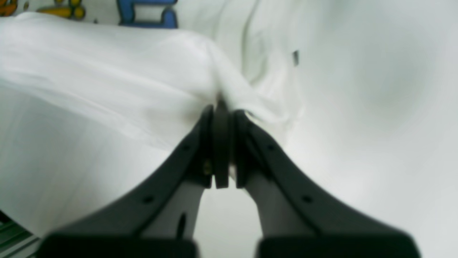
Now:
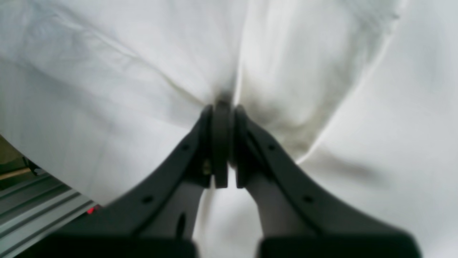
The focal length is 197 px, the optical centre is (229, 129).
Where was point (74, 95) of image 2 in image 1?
[51, 164]
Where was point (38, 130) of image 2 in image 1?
[6, 190]
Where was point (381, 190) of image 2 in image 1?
[233, 209]
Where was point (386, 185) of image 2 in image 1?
[234, 207]
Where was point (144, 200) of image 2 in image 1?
on the gripper
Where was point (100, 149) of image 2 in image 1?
[66, 201]
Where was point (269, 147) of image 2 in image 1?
on the gripper
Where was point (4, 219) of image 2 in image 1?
out of view
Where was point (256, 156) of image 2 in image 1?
on the gripper
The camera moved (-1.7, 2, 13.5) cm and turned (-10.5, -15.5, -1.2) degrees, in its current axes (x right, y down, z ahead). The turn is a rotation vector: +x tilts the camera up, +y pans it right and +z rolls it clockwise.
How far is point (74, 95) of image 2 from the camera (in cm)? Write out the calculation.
Match in image 1: (51, 164)
Lens distortion: small
With the camera's turn undone = (51, 164) rotated by (10.5, 15.5, 1.2) degrees = (132, 122)
Shift in x = 132 - 74 = 58 px
Pixels from centre = 132 - 229 = -97 px
Depth = (focal length * move right - pixels from centre * move ahead) / shift = (197 * (-1.7) - (-97) * 13.5) / 58 = (-334.9 - (-1309.5)) / 58 = 974.6 / 58 = 16.8 cm
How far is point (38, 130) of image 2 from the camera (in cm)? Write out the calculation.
Match in image 1: (6, 190)
Lens distortion: too large to triangulate
Depth by eye ~ 21.0 cm
